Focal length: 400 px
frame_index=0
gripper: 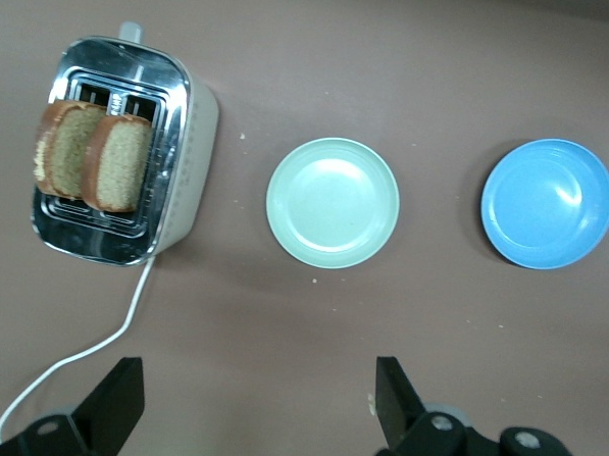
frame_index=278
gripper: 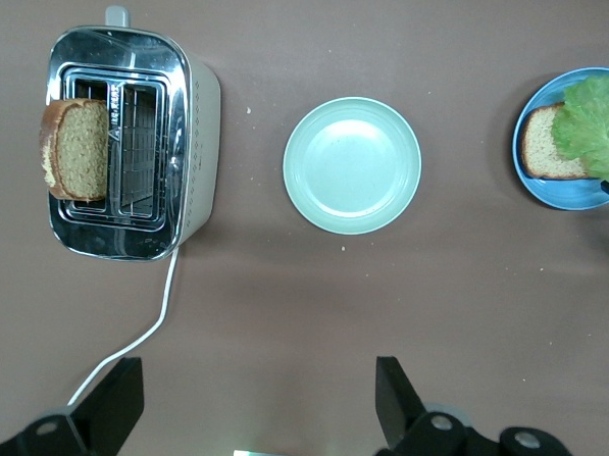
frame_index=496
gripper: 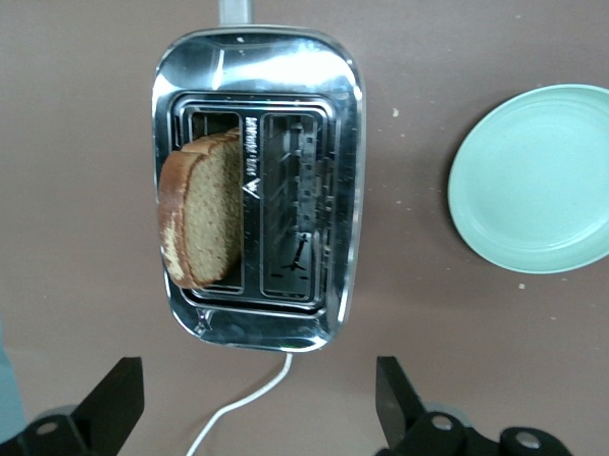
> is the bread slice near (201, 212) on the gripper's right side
no
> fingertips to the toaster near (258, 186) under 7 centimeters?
no
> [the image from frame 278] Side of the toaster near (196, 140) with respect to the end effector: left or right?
That's left.
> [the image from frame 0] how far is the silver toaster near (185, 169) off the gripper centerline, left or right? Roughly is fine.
That's 11 centimeters to the left.
